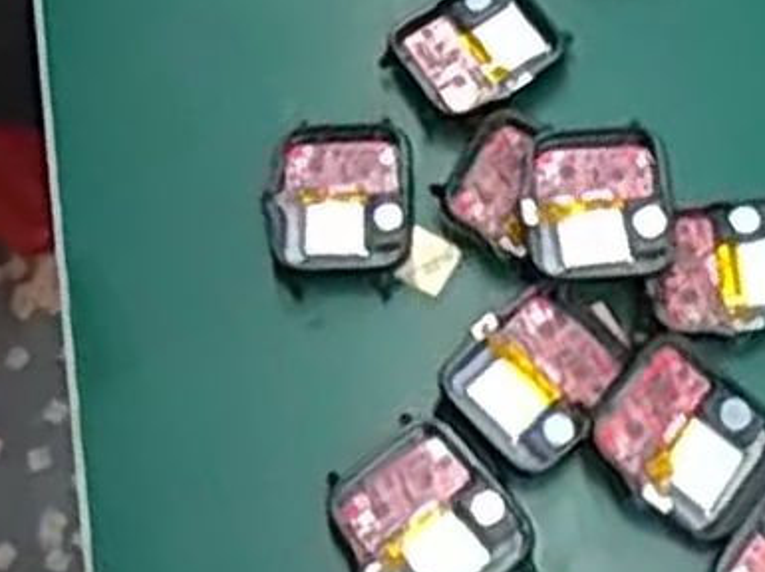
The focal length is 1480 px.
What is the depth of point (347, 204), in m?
0.396
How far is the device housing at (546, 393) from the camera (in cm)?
36.9
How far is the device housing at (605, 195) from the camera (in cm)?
38.6
